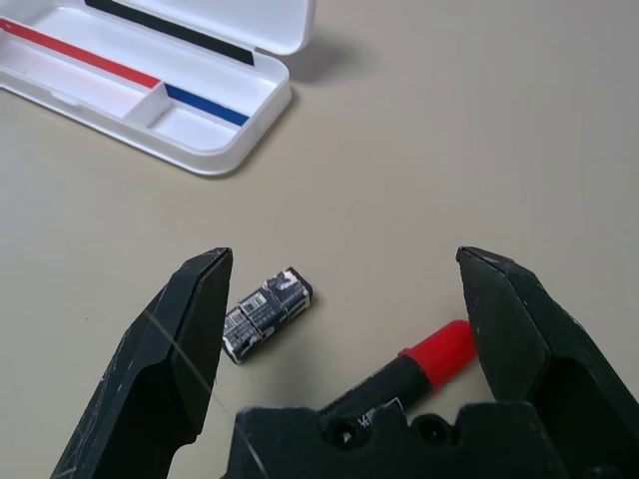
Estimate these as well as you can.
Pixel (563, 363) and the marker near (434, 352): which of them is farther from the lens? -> The marker near (434, 352).
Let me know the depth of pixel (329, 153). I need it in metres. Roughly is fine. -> It's 0.22 metres away.
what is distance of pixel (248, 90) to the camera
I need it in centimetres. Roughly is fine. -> Estimated at 24 centimetres.
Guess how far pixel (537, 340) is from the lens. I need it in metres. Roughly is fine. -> Somewhere near 0.08 metres.
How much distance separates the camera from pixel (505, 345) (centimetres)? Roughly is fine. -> It's roughly 9 centimetres from the lens.
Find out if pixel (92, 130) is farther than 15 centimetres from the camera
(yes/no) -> yes
